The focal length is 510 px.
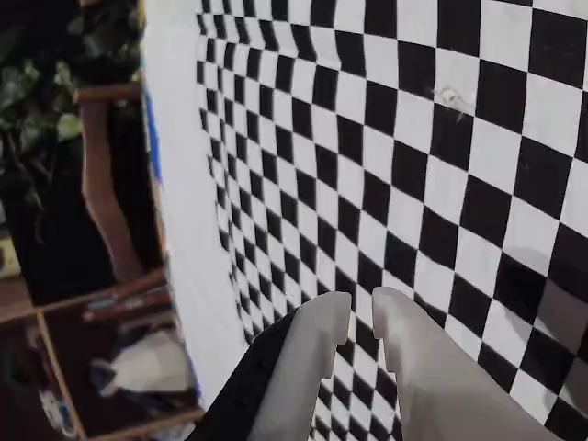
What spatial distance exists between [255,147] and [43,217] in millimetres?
852

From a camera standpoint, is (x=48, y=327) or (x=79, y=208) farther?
(x=48, y=327)

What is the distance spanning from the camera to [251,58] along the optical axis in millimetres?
291

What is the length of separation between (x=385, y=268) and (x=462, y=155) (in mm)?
75

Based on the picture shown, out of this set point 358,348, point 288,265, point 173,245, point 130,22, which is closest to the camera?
point 358,348

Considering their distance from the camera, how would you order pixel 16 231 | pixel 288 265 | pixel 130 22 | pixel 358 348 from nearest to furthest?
pixel 358 348, pixel 288 265, pixel 130 22, pixel 16 231

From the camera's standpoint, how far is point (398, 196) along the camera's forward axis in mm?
202

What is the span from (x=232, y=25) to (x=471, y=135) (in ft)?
0.681

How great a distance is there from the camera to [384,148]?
0.202 meters

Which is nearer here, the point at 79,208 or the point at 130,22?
the point at 130,22

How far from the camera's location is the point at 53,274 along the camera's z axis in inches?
45.14

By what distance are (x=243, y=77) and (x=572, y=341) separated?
0.249m

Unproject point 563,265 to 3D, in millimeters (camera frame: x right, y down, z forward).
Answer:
(71, 15, 137)

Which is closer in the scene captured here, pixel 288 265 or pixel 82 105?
pixel 288 265

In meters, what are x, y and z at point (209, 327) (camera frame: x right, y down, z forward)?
(-0.141, 0.128, 0.559)

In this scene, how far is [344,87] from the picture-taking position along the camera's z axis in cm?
21.6

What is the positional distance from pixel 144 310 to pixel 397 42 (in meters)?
1.342

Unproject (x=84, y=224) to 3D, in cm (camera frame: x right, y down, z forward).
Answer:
(-60.9, 1.9, 111.0)

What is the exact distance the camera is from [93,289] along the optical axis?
1.240 m

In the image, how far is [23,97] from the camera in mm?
835

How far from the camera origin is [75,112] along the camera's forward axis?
905 millimetres

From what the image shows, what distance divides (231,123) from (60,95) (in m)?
0.761

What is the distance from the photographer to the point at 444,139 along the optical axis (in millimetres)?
171
